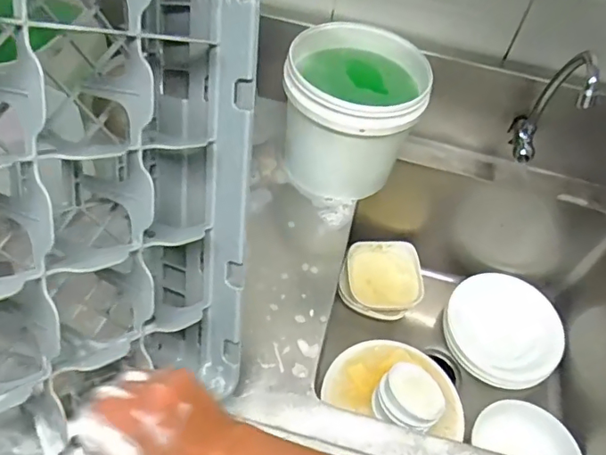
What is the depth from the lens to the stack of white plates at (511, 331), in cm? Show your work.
Edges: (443, 331), (564, 331)
Real span across the line of sight ≈ 24.8 cm
Apparent span = 564 − 443 = 121 px
Focal length ≈ 520 px
Distance = focal length × real span / apparent span = 520 × 24.8 / 121 = 106.6 cm
